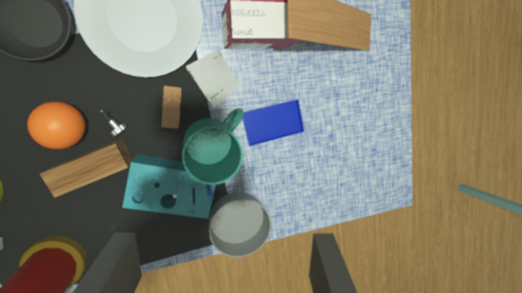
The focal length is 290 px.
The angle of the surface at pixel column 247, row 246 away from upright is 5 deg.
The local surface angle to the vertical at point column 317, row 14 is 56 deg.
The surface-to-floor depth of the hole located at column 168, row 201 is 41 mm.
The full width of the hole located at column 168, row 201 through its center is 24 mm.
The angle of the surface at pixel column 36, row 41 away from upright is 90 deg.
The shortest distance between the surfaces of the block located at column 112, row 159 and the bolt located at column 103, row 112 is 9 mm.
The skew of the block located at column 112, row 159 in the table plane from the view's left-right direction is 21 deg.
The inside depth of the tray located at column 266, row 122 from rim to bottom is 8 mm.
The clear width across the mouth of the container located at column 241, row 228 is 103 mm.
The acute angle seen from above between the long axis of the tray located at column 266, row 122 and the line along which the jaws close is 13 deg.
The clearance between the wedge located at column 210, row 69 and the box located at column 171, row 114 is 23 mm.
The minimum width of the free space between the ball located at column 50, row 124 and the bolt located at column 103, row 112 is 22 mm.
